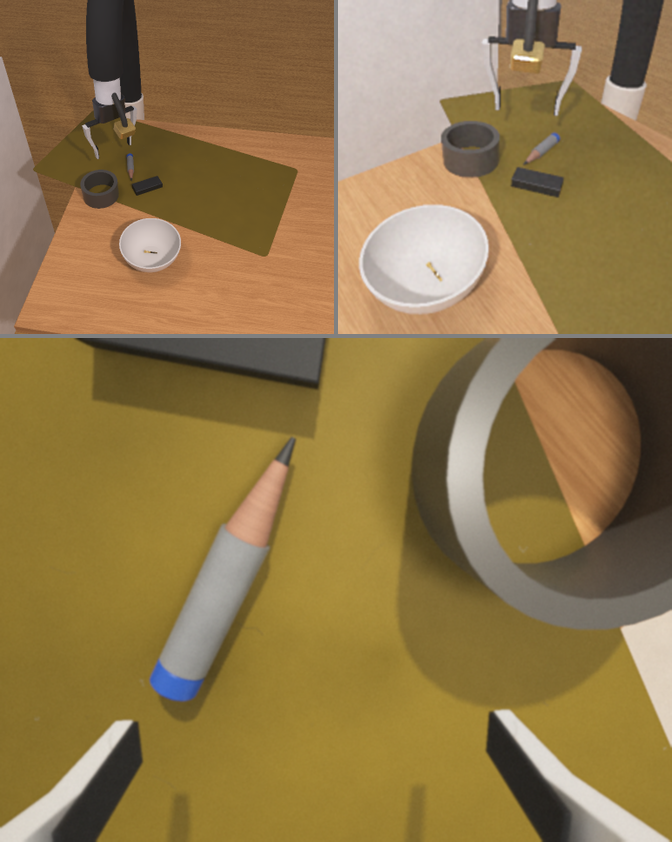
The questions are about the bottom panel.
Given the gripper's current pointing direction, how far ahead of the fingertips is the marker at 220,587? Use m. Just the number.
0.046
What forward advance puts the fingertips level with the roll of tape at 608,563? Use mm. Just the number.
42
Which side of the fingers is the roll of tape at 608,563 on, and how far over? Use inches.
4.0 to the right
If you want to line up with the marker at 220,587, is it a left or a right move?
left
